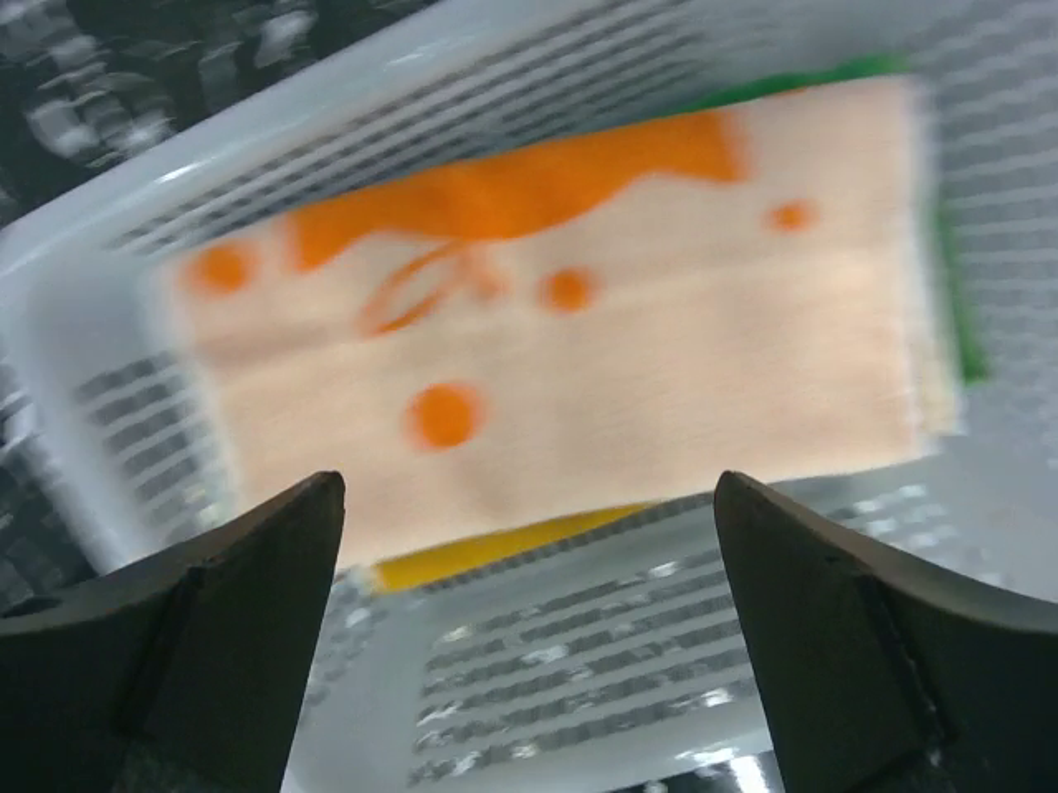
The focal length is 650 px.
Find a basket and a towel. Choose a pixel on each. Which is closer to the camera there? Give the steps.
Basket: pixel (579, 664), depth ≈ 28.3 cm
Towel: pixel (612, 318), depth ≈ 22.5 cm
Depths: 22.5 < 28.3
Answer: towel
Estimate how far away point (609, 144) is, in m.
0.206
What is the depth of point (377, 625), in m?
0.317
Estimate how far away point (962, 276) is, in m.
0.240
